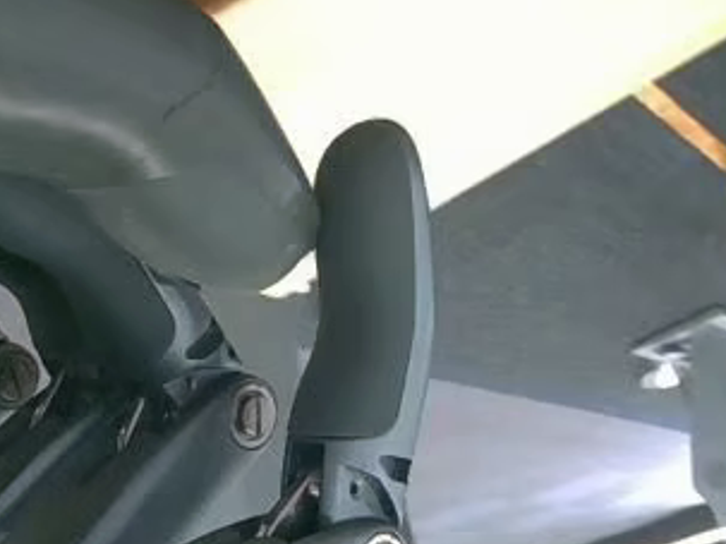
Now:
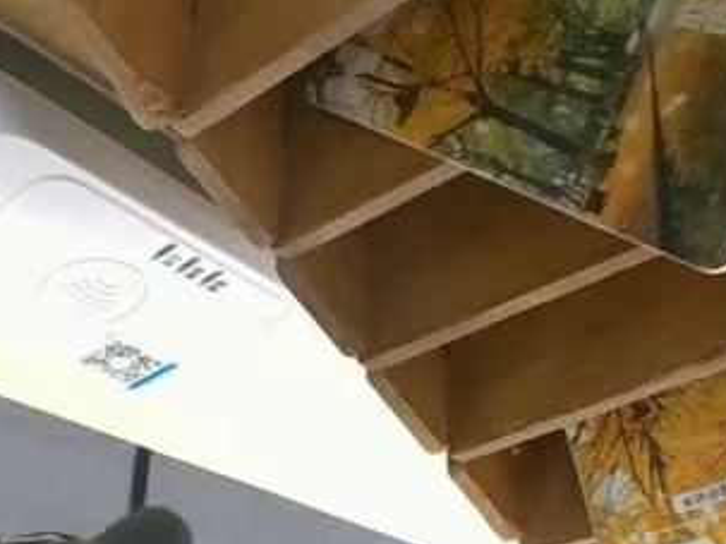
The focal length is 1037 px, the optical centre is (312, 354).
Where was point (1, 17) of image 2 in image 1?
out of view
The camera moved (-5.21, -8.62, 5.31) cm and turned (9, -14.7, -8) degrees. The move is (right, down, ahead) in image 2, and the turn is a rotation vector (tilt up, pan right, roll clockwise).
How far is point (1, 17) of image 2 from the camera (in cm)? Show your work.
In image 1: out of view, so can't triangulate
Depth by eye ≈ 23.8 cm
